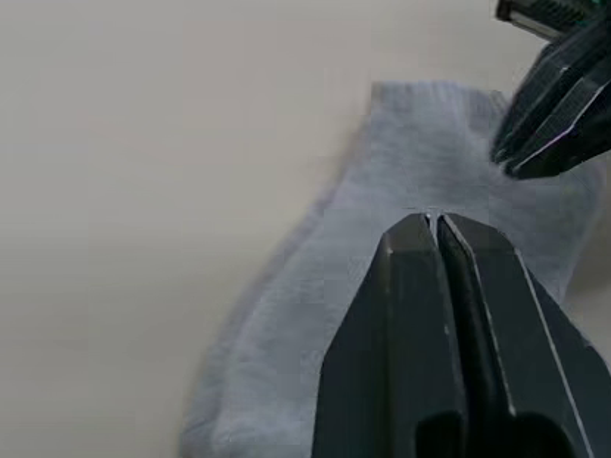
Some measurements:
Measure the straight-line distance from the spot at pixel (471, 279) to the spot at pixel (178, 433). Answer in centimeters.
I'd say 9.2 centimeters.
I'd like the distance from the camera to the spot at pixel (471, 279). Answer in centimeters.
Its depth is about 7.1 centimeters.
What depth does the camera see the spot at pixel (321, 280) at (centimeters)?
The camera is 16.9 centimeters from the spot at pixel (321, 280).
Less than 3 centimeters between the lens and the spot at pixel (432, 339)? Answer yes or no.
No.
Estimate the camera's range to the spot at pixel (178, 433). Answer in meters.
0.138 meters, roughly.
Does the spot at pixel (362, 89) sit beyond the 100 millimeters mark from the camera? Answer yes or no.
Yes.
